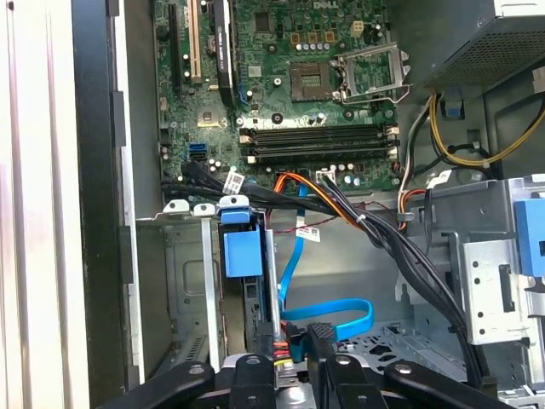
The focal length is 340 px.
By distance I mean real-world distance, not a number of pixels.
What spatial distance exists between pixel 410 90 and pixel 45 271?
1.359ft

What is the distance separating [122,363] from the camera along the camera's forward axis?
0.578 ft

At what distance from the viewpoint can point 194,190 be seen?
286mm

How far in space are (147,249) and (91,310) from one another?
115 millimetres

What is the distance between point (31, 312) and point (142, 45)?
285 mm

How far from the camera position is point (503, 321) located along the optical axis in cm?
20.1

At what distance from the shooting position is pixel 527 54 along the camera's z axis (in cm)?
27.2

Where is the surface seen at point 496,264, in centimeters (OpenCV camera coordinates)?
(13.6, 3.3, 20.2)

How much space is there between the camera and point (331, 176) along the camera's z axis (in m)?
0.321

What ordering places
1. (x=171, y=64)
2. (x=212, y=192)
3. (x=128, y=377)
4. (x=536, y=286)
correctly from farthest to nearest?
(x=171, y=64) → (x=212, y=192) → (x=536, y=286) → (x=128, y=377)

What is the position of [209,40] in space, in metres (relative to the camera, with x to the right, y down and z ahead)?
(-0.063, -0.173, 0.344)

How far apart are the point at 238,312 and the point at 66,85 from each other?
31.8cm

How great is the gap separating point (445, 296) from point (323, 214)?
118 mm

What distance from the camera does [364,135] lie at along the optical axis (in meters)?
0.345

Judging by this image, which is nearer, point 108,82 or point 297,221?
point 108,82

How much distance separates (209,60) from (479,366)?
0.349 m

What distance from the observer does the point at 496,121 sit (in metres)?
0.357

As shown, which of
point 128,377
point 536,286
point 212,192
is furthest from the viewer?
point 212,192

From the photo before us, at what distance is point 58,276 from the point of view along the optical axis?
34.4 cm

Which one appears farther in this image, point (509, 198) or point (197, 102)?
point (197, 102)

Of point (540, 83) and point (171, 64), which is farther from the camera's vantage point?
point (171, 64)

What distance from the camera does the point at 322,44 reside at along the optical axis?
1.160ft

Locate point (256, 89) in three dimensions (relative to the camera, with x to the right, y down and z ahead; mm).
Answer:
(-15, -123, 348)
